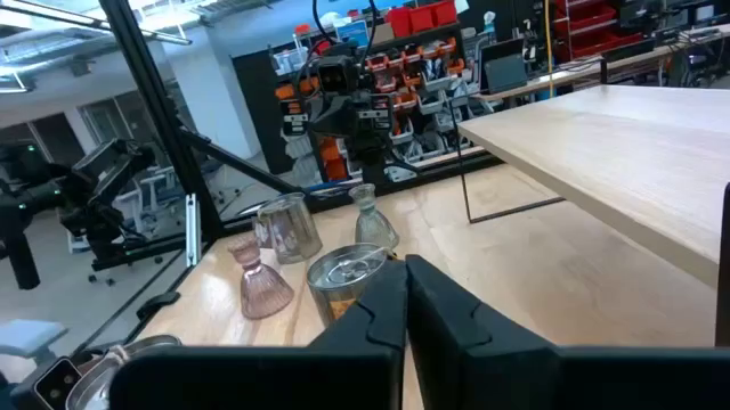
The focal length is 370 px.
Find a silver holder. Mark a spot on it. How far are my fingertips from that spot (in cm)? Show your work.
Where the fingertips would meet: pixel (402, 269), depth ≈ 10.9 cm
Silver holder: pixel (347, 279), depth ≈ 31.4 cm
Ahead = object depth - fingertip depth = 31.4 - 10.9 = 20.5 cm
Right of the fingertips ≈ -2.7 cm
Down from the fingertips ≈ 4.4 cm
Distance = √(ahead² + right² + down²) = √(20.5² + (-2.7)² + 4.4²) = 21.1 cm
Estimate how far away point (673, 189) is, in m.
0.184
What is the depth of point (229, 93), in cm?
500.6
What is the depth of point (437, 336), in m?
0.070
